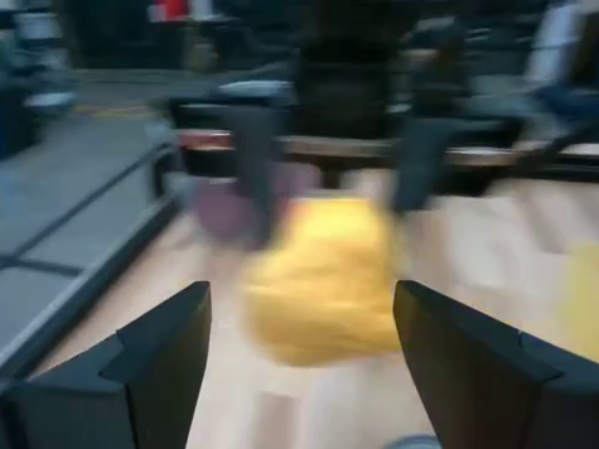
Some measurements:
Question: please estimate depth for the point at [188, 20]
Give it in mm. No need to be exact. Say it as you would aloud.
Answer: four thousand forty-nine millimetres

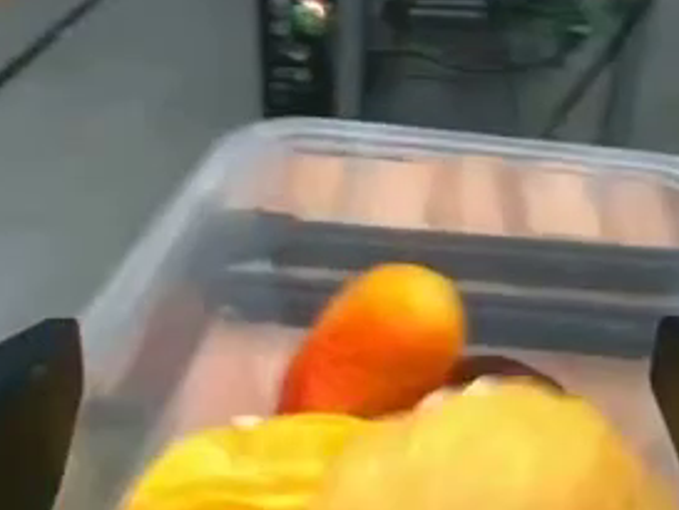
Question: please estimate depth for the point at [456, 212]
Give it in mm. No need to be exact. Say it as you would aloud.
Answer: two hundred ninety-five millimetres

